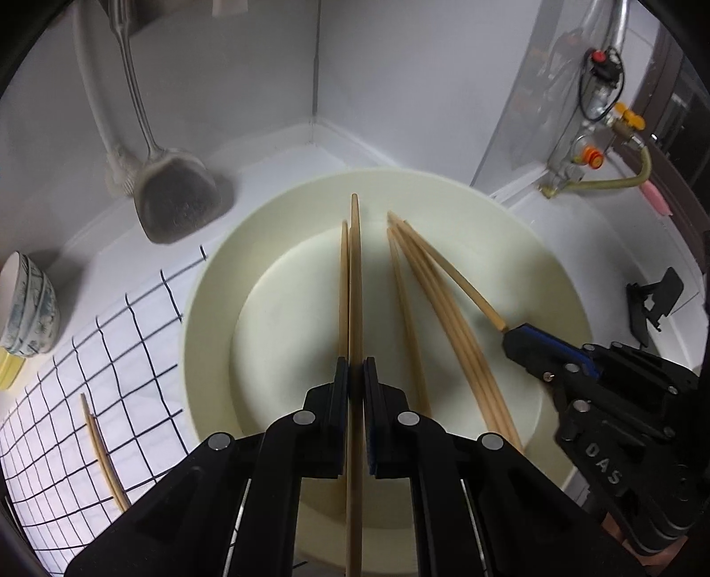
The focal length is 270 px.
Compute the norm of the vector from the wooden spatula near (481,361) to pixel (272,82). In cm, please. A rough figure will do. I don't see any wooden spatula in this image.
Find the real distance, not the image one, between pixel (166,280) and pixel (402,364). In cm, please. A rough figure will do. 22 centimetres.
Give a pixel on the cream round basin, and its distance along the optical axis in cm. (554,275), 19 centimetres
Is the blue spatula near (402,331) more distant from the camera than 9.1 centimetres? I can't spot any blue spatula.
